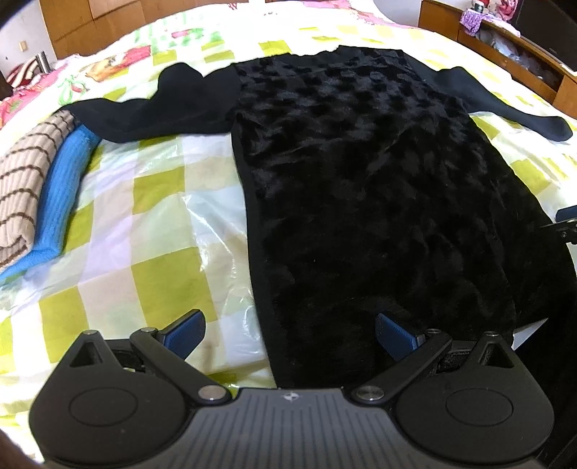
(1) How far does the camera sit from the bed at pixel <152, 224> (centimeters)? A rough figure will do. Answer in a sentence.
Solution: The camera is 19 cm from the bed at pixel <152, 224>.
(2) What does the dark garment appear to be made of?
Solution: Soft, velvety fabric
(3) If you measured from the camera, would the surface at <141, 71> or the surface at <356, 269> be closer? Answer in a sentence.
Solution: The surface at <356, 269> is in front.
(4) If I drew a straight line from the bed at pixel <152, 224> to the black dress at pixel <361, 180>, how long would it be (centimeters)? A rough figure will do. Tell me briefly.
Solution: Straight line: 18 cm.
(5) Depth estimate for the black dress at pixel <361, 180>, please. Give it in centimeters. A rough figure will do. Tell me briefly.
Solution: Around 22 cm.
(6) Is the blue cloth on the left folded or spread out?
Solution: Folded
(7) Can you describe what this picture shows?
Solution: A black long-sleeved garment is spread out on a yellow-and-white checked covering, with folded cloths at the left and a black gripper at the bottom.
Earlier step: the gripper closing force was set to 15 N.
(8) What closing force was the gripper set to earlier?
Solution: 15 N
